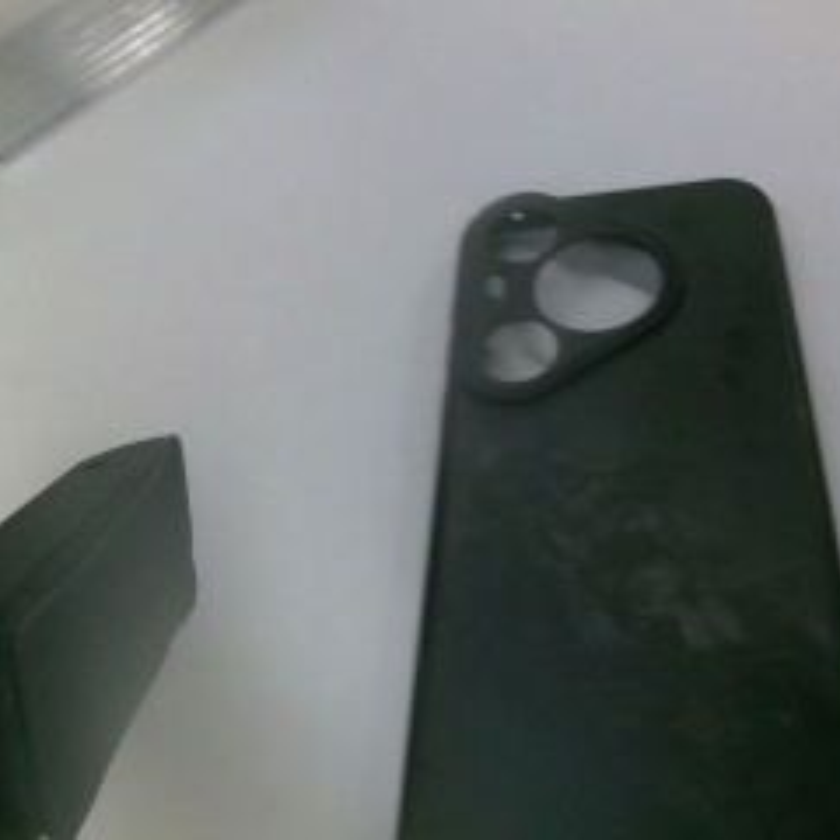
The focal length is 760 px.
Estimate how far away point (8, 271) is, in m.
0.26
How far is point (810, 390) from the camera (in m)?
0.16
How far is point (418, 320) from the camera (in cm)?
20.0
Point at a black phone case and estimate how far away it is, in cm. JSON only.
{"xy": [642, 526], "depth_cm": 14.9}
